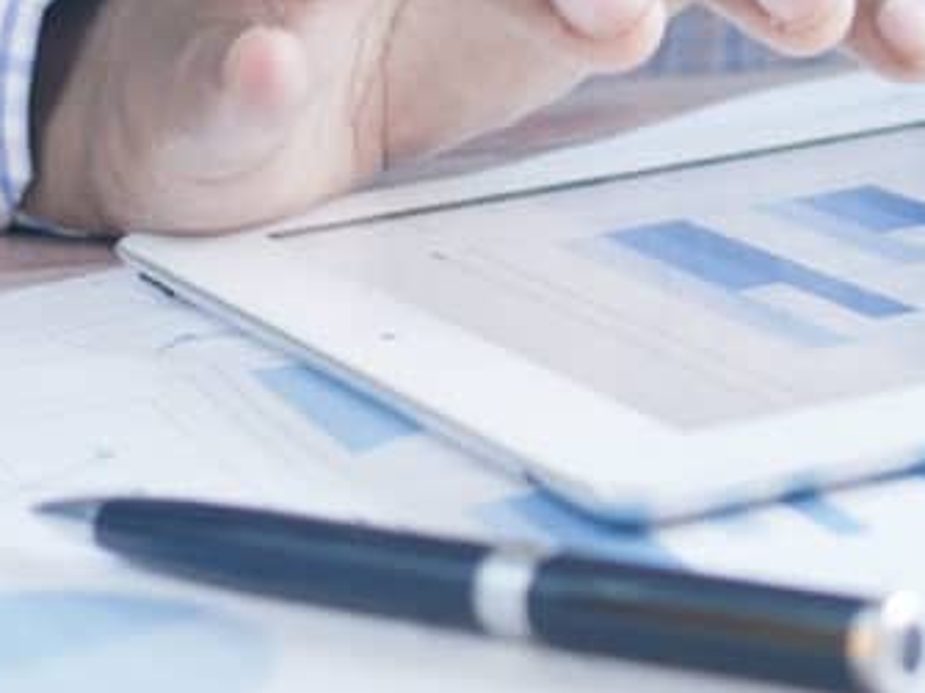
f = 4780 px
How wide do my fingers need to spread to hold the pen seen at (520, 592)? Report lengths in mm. 11 mm
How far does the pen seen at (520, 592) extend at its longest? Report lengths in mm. 115 mm
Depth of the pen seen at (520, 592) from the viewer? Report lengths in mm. 616 mm
